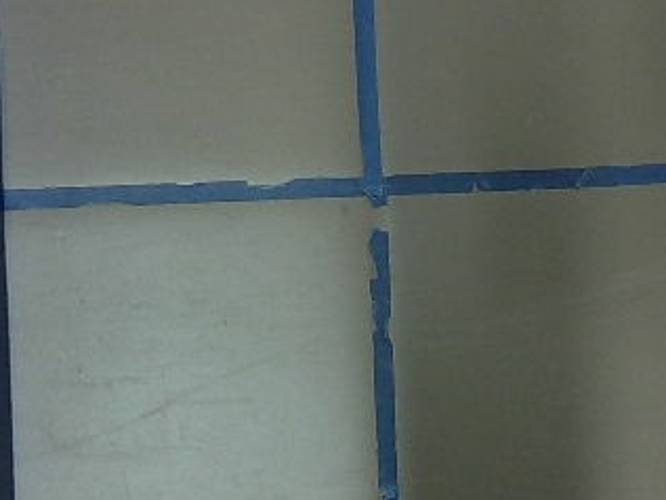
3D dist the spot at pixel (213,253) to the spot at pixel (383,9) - 147 millimeters
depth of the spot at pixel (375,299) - 492 millimeters
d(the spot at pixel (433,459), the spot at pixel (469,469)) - 19 millimeters
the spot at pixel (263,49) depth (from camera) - 487 millimeters
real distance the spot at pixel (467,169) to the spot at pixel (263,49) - 117 millimeters
